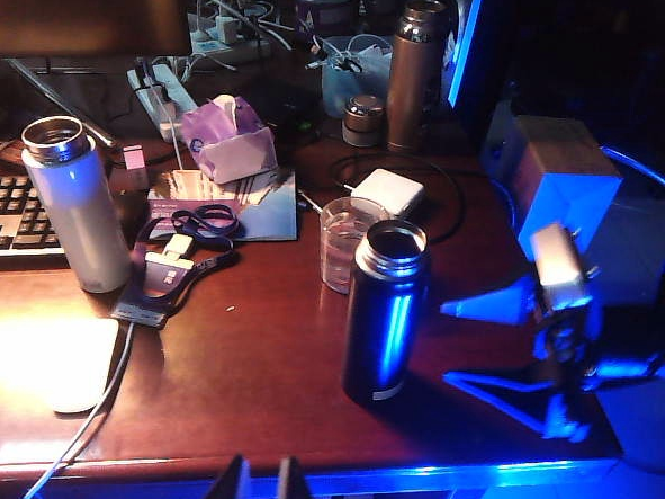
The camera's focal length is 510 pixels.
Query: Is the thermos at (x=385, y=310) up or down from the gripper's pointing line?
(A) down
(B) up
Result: A
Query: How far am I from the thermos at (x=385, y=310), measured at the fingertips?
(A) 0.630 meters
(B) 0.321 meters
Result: B
